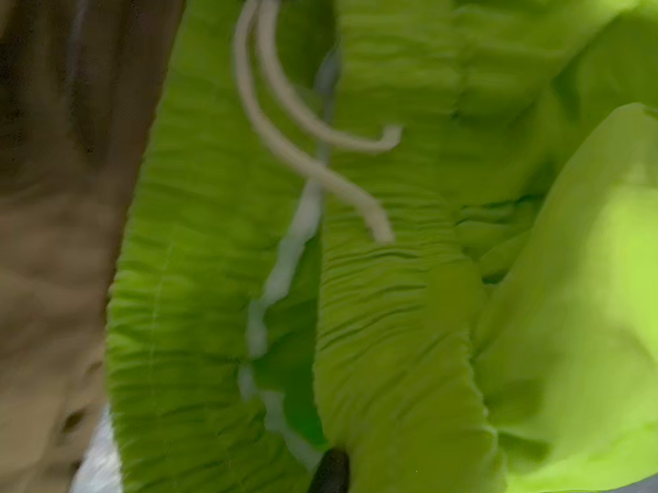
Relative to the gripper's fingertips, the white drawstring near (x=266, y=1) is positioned 1.2 in to the left, 3.3 in up and 3.3 in forward.
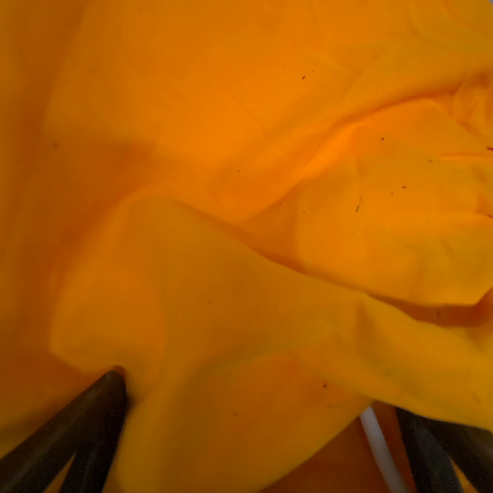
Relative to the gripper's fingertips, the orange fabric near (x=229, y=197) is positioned 0.4 in to the left, 2.2 in up and 1.1 in forward.
